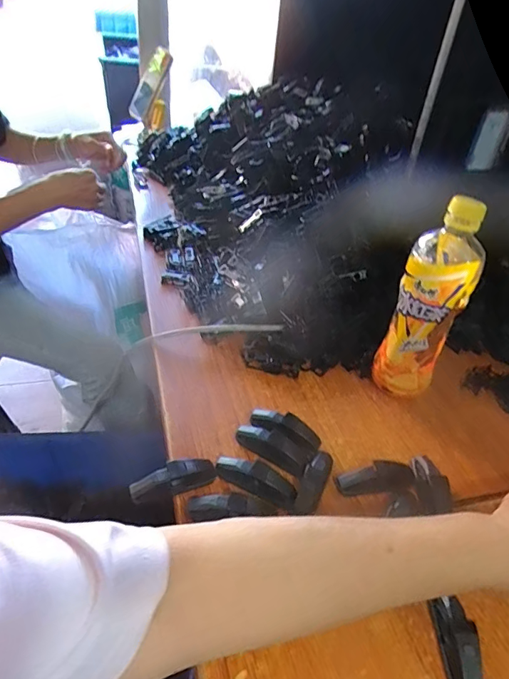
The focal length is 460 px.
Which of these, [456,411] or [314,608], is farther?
[456,411]

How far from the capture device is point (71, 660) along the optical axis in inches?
7.73

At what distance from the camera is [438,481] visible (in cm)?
41.1

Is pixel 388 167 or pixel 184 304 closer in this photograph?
pixel 184 304

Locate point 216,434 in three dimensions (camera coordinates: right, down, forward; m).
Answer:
(-0.038, 0.094, 0.454)

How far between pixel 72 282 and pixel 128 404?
0.28m

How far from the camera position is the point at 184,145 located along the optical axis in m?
1.03

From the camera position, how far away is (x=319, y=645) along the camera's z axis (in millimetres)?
319

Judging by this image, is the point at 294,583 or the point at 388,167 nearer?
the point at 294,583

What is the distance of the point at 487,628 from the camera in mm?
338

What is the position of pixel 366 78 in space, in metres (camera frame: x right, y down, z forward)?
(0.224, -0.519, 0.909)

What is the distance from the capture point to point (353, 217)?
0.63 m

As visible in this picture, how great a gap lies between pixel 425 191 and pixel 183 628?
65.6 centimetres

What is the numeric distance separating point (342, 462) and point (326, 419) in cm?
5.5

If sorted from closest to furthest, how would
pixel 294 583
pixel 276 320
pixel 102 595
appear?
pixel 102 595
pixel 294 583
pixel 276 320

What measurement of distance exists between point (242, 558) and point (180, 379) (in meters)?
0.28

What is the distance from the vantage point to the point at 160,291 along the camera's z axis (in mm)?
669

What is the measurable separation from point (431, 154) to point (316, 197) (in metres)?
0.17

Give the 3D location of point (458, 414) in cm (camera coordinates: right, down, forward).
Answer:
(23.0, 8.4, 51.5)

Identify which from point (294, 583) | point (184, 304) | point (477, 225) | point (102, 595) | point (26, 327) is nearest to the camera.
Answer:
point (102, 595)

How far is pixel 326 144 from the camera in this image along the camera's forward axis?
29.43 inches

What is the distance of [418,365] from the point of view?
1.615 ft

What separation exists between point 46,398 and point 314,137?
1.03 metres
